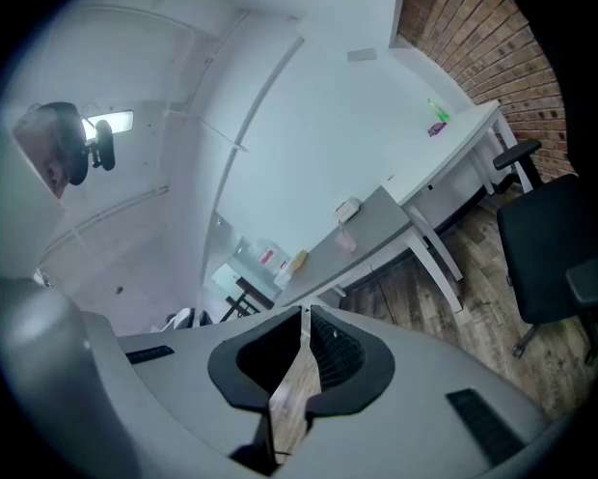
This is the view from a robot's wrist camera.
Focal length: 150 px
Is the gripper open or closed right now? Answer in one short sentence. I can't tell for sure whether the gripper is open or closed from this view.
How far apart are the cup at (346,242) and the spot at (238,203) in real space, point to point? 1.34m.
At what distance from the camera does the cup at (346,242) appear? 0.63m.
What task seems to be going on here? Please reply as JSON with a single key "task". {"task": "unclear, the gripper is near desks in an office-like room but isn't visibly handling anything"}
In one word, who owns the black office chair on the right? Unknown
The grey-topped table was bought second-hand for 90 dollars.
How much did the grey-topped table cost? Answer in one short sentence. It cost 90 dollars.
